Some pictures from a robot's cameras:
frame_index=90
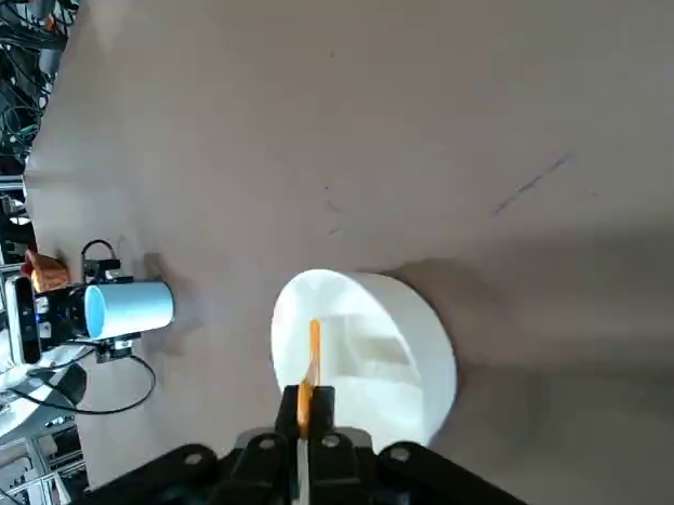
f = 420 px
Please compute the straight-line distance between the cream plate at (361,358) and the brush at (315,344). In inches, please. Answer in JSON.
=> {"value_in": 4.3}
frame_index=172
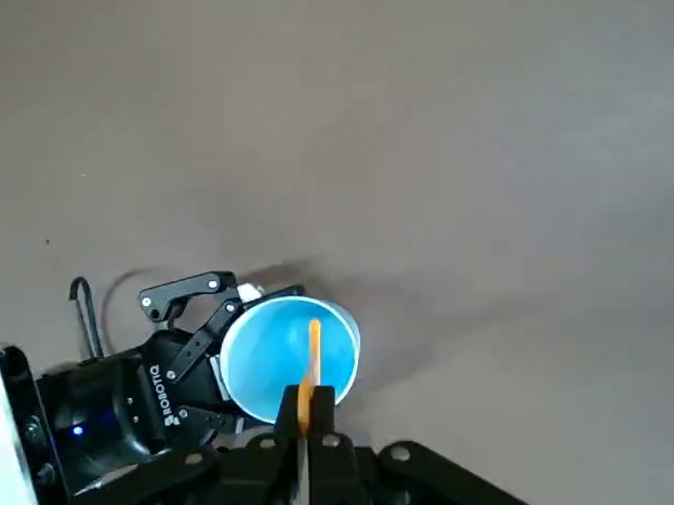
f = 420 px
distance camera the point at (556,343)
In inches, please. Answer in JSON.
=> {"value_in": 11.0}
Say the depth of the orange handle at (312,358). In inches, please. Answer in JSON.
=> {"value_in": 6.4}
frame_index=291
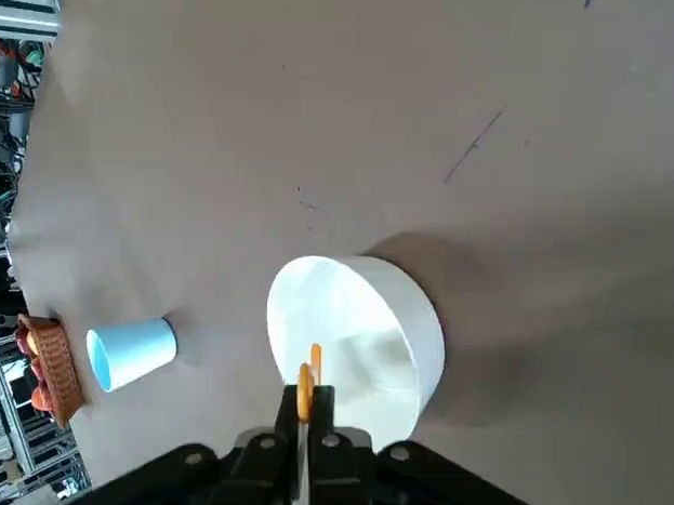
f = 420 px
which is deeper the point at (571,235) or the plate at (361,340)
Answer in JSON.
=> {"value": "plate at (361,340)"}
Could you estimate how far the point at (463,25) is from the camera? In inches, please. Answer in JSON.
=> {"value_in": 7.5}
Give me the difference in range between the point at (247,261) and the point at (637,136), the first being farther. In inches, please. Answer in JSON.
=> {"value_in": 8.2}
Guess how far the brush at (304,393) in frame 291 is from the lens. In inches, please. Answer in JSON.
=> {"value_in": 5.5}
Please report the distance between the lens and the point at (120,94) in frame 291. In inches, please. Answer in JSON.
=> {"value_in": 18.5}
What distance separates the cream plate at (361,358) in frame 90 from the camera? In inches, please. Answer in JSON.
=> {"value_in": 10.6}
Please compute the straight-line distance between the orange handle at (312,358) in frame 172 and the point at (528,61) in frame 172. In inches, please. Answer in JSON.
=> {"value_in": 10.1}
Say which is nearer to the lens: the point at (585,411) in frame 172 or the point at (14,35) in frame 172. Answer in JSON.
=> {"value": "point at (585,411) in frame 172"}
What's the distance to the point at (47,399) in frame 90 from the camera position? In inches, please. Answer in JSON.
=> {"value_in": 24.0}
